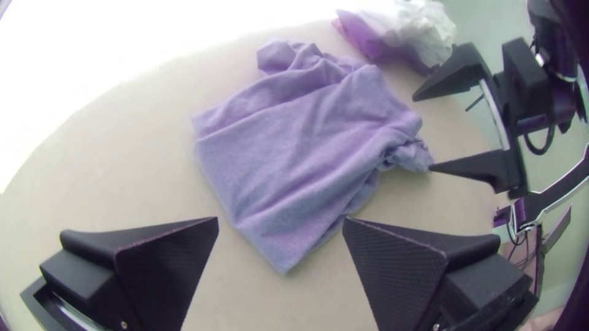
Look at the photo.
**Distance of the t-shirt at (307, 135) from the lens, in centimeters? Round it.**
22 centimeters

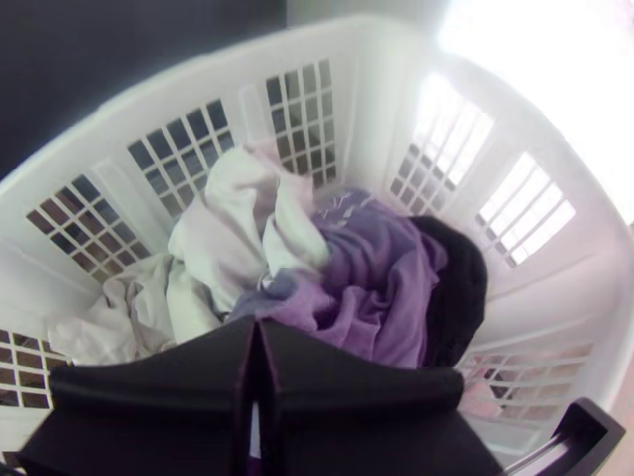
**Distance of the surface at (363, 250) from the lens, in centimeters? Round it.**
25 centimeters

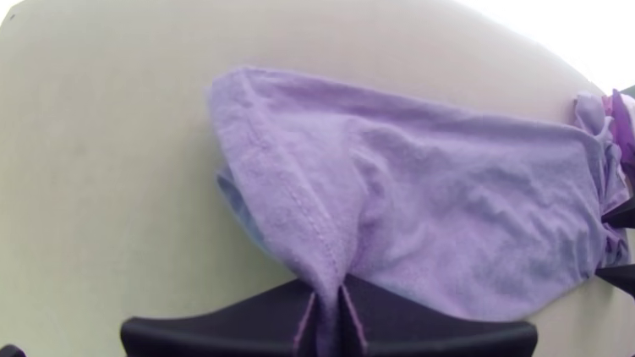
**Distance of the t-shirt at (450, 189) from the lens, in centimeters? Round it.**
18 centimeters

